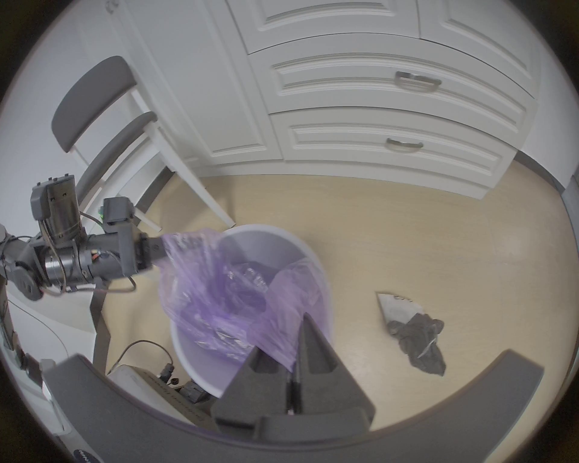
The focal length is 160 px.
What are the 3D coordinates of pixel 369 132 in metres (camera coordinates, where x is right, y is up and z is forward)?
(0.226, 0.281, 0.366)

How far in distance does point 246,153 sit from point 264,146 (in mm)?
93

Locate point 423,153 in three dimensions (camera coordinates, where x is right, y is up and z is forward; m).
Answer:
(0.397, 0.233, 0.343)

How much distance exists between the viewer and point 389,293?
13.08 inches

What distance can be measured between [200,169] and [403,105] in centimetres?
92.3

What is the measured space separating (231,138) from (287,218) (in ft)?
1.257

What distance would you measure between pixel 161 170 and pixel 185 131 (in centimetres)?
63.5

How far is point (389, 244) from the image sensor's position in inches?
15.46

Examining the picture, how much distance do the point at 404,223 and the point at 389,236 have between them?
7.1 centimetres

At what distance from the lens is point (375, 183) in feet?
1.658

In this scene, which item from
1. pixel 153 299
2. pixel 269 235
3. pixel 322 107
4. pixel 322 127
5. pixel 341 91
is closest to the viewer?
pixel 269 235

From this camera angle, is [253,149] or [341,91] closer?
[341,91]

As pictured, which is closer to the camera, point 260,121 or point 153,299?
point 260,121

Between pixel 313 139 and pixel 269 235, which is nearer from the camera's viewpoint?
pixel 269 235

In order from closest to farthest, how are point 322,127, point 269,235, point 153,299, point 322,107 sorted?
point 269,235 < point 322,107 < point 322,127 < point 153,299

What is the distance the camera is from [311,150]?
488 millimetres

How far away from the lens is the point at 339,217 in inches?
18.78

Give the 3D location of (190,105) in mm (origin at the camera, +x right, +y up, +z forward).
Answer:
(-363, 463, 411)

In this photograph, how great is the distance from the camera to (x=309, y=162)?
543mm

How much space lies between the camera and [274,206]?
566 millimetres

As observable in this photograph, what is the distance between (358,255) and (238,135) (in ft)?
1.881

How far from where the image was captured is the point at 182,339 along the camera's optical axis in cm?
16.4

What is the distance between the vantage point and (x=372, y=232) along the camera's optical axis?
0.425 meters
